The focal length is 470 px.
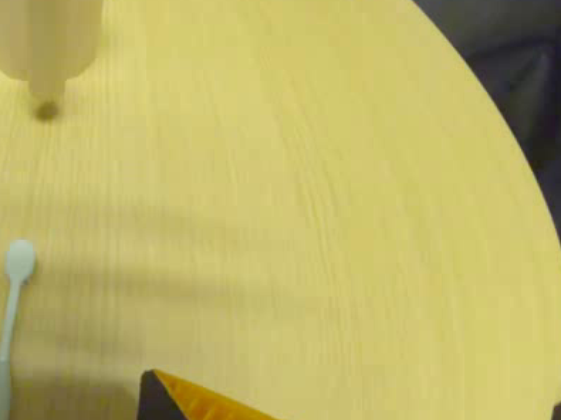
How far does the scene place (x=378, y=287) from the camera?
0.916ft

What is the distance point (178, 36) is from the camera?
33.1cm

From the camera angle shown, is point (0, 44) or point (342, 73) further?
point (342, 73)

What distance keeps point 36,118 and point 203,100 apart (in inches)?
4.50

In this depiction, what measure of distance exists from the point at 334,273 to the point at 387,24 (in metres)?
0.38

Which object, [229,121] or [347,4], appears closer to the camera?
[229,121]

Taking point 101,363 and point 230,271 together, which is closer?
point 101,363

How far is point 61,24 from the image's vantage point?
183 mm

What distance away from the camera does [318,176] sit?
0.30m

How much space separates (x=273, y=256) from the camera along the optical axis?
10.01 inches

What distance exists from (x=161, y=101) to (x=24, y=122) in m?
0.09

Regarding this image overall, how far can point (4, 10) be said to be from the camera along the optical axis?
0.20 meters

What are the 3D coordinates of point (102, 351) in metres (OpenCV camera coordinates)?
(-0.074, 0.073, 0.185)

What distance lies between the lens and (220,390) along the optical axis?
0.20 metres

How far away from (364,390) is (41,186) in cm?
22.3

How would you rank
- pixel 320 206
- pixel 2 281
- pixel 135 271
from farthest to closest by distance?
pixel 320 206, pixel 135 271, pixel 2 281

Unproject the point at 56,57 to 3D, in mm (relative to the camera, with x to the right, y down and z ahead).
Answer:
(-108, -90, 199)

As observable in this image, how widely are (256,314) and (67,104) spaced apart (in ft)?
0.59

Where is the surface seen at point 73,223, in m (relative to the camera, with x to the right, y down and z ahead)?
(-0.103, 0.008, 0.210)

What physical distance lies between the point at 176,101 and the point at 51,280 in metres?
0.16

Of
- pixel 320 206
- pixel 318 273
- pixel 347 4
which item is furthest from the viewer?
pixel 347 4

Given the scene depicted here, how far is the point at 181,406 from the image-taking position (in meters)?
0.13

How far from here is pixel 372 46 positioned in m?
0.45
